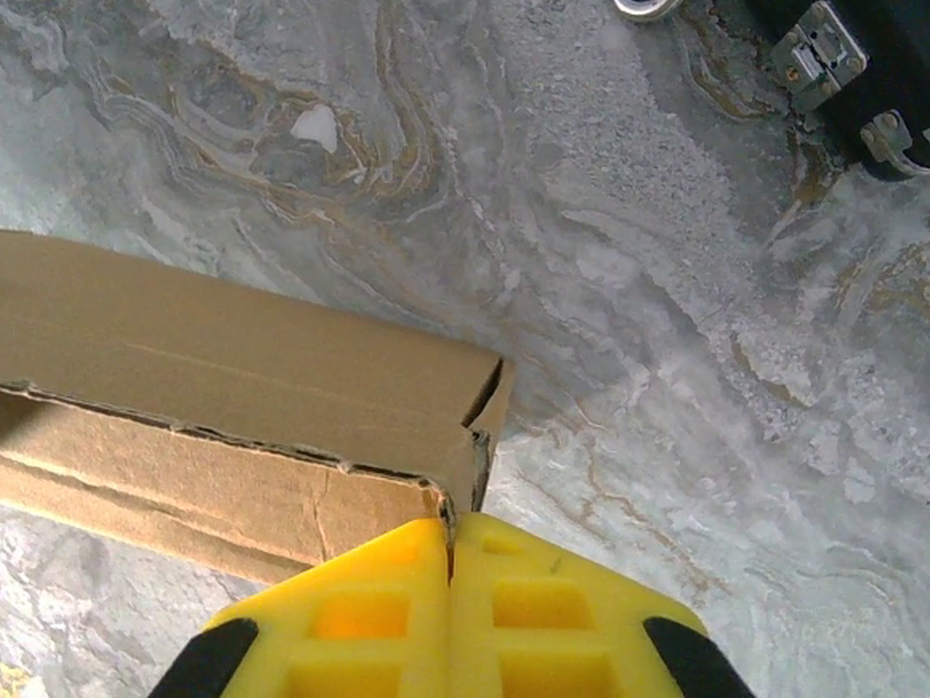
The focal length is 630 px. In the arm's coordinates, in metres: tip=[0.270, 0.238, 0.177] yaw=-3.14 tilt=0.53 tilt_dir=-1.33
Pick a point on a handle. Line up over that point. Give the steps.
Handle: at (642, 12)
Where the gripper would land: (502, 431)
Offset right in the image ~ 0.057 m
Offset up in the image ~ 0.160 m
Image right, in the arm's axes = (cos(yaw), sin(yaw)) = (cos(-3.14), sin(-3.14)) = (-1.000, -0.002)
Image up, in the arm's axes = (-sin(yaw), cos(yaw)) = (0.002, -1.000)
Move = offset right * image right + offset up * image up = 0.057 * (-1.000, -0.002) + 0.160 * (0.002, -1.000) = (-0.057, -0.160) m
Target = tip + move = (0.270, 0.238) + (-0.057, -0.160) = (0.213, 0.078) m
Distance to move = sqrt((-0.057)**2 + (-0.160)**2) = 0.170 m
Lined up to begin with (within 0.02 m)? 0.170 >= 0.02, so no
